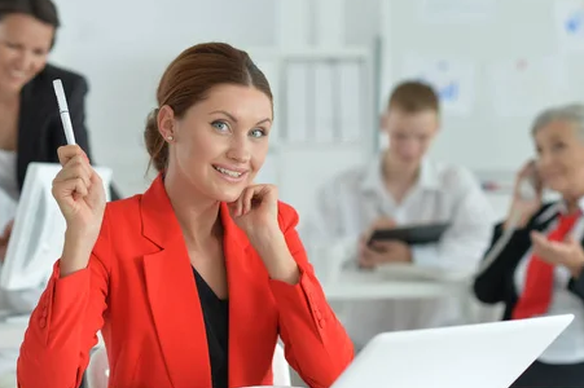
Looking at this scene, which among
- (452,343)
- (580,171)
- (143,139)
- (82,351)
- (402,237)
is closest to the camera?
(452,343)

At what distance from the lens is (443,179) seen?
6907 millimetres

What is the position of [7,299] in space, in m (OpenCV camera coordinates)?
(-0.76, 0.28, 4.71)

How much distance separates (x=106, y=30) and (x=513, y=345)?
6.28m

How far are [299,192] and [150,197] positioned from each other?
5.43 meters

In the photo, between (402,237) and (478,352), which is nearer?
(478,352)

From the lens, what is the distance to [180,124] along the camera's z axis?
3039mm

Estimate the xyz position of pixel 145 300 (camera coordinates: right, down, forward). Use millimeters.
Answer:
(-241, 176, 2912)

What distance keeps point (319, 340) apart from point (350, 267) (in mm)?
3773

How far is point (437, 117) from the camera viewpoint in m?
6.72

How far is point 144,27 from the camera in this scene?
8.43 meters

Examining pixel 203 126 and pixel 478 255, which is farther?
pixel 478 255

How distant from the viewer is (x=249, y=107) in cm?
298

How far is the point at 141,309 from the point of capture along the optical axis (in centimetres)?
291

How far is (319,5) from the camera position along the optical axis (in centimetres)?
827

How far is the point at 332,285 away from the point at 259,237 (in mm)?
3050

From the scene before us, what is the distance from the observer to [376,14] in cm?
849

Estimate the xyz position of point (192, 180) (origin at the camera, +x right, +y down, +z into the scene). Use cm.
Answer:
(-17, -2, 300)

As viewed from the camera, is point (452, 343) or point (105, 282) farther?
point (105, 282)

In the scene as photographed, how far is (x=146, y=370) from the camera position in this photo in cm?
291

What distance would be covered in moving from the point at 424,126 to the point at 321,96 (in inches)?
65.1

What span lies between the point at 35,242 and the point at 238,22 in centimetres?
449

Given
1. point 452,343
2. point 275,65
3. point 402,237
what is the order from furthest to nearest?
point 275,65 > point 402,237 > point 452,343
